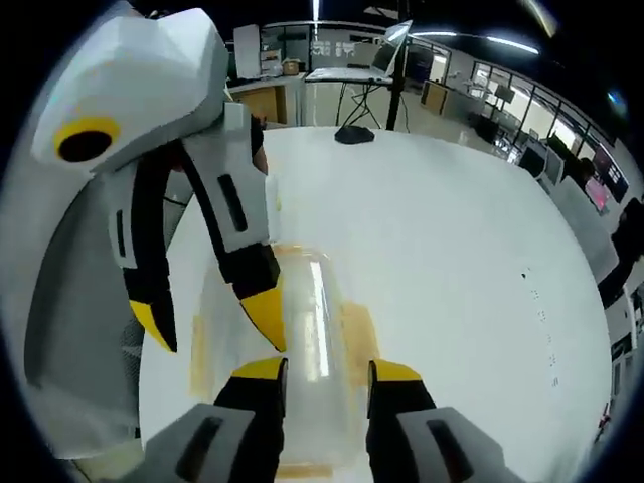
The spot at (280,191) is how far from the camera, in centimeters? Somewhere near 33.4 centimeters.
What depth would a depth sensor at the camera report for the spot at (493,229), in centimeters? Maybe 30.1 centimeters.
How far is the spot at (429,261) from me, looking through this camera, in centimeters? I'd say 26.0 centimeters.
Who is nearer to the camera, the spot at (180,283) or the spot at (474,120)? The spot at (180,283) sits closer.
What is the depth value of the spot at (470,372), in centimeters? 17.2 centimeters, roughly.
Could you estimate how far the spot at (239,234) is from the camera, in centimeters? 9.3 centimeters or so.
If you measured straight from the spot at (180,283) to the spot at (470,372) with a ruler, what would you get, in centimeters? 37.7 centimeters
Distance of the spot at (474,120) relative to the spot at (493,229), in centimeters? The distance is about 511.7 centimeters.
